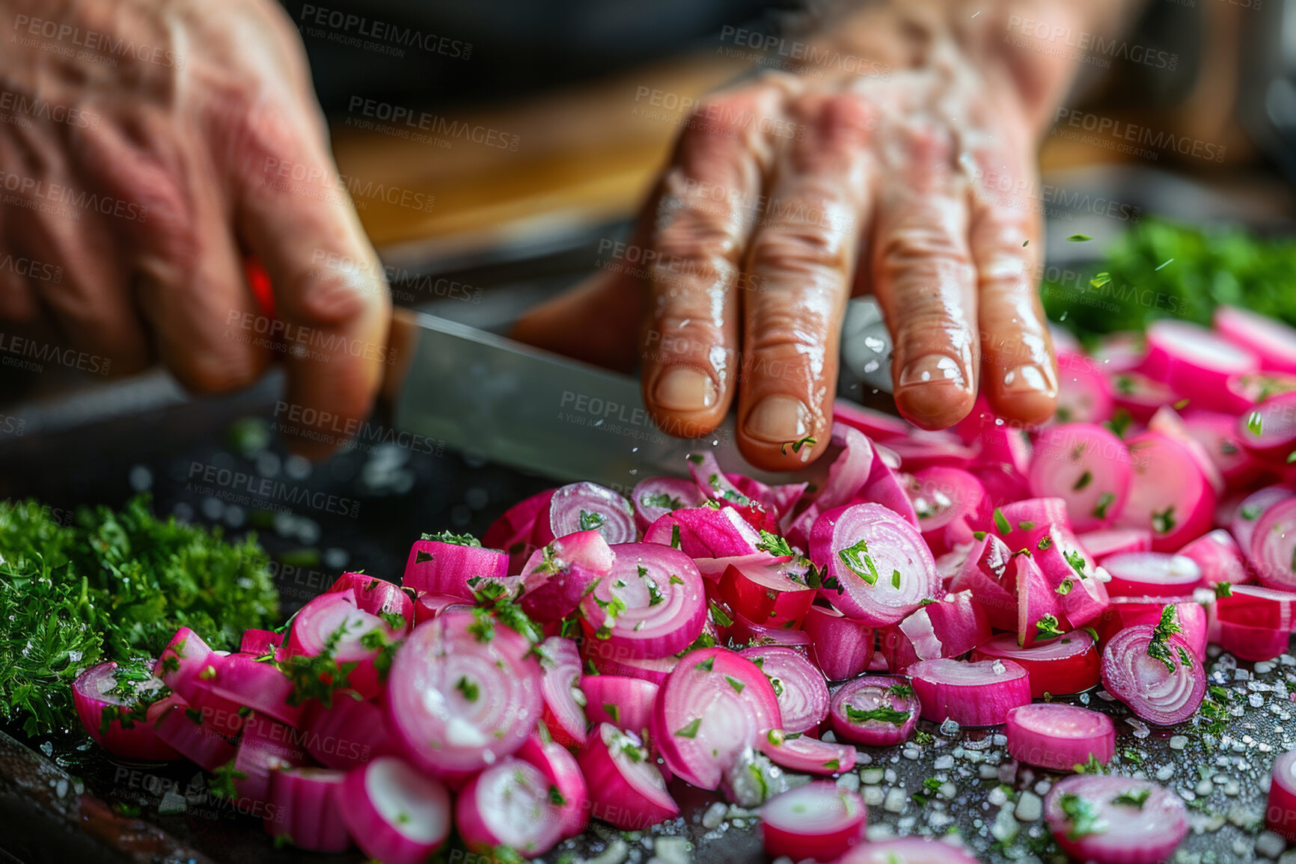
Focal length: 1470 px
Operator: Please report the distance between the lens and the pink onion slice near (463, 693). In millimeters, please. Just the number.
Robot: 293
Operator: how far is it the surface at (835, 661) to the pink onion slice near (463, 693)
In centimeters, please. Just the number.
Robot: 9.3
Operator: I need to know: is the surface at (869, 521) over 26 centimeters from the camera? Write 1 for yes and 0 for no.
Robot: 1
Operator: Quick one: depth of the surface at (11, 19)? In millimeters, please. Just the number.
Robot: 436
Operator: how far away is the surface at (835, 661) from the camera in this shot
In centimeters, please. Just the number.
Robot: 34.1
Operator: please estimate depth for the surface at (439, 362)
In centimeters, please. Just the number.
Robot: 41.8
